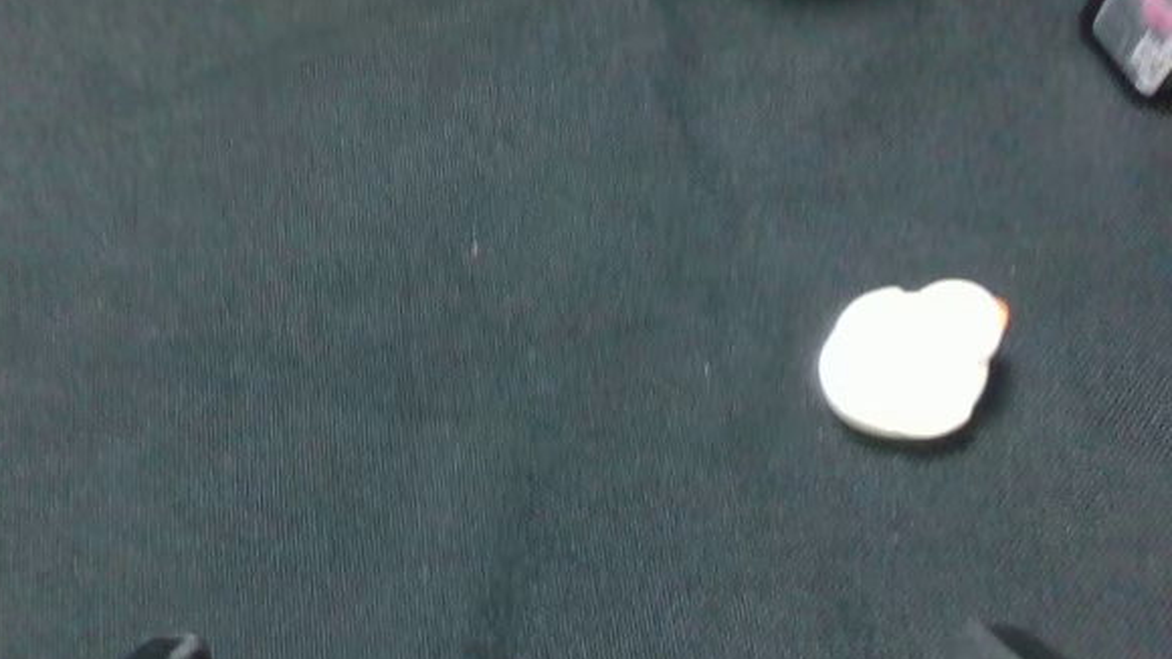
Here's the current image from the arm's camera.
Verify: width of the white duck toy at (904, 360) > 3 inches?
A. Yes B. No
B.

